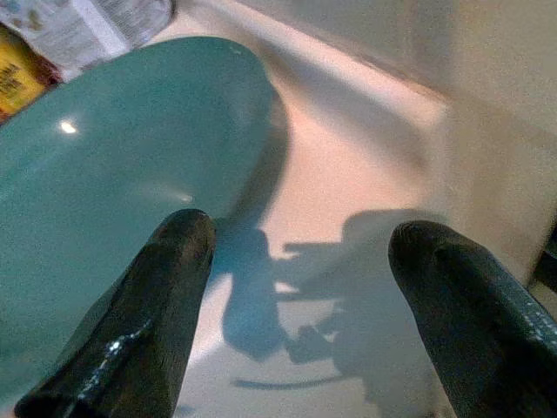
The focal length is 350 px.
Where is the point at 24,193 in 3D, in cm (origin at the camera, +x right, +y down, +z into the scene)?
(-16.1, -0.7, 22.3)

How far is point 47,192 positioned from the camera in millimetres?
219

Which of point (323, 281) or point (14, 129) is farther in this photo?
point (14, 129)

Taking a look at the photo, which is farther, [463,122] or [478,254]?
[463,122]

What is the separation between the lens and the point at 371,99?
0.139m

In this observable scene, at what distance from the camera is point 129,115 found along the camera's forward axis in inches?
9.09

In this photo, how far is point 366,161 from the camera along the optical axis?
146mm

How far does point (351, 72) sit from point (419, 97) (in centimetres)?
3.6

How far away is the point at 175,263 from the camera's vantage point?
0.072 metres

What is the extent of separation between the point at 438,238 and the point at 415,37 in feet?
0.210

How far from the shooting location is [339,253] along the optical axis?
0.129 metres

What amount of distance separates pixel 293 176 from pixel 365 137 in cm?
3.5

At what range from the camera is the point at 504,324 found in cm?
6.0

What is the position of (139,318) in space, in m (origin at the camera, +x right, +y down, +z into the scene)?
(-0.024, 0.019, 0.060)

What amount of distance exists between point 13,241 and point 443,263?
0.225 m

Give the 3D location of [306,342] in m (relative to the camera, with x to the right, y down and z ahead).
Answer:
(0.012, 0.056, 0.142)

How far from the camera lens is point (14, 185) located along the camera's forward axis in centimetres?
22.9

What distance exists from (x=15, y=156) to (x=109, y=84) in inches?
3.11

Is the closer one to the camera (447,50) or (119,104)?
(447,50)

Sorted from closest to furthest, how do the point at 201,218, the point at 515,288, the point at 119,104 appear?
the point at 515,288 < the point at 201,218 < the point at 119,104

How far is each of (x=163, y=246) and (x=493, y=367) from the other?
68 mm

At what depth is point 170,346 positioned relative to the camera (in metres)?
0.067

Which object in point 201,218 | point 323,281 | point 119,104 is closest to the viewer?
point 201,218
